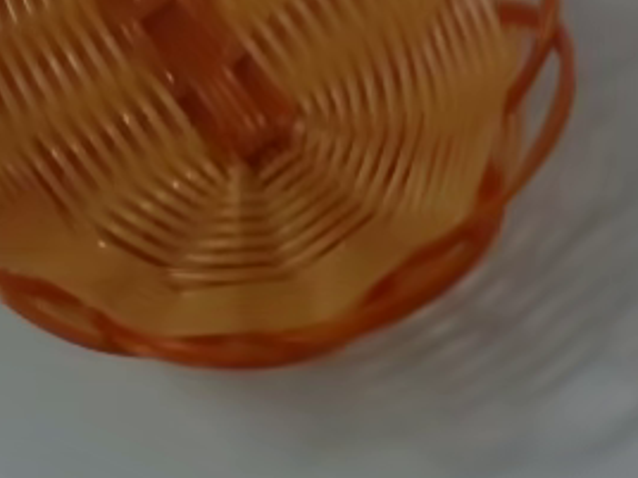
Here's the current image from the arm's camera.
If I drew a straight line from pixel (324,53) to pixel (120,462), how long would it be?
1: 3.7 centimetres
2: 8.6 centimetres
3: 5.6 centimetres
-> 2
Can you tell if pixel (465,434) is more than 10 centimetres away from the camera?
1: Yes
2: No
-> 1
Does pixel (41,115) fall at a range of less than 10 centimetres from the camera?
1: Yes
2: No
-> 2
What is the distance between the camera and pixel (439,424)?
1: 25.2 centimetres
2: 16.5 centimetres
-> 1
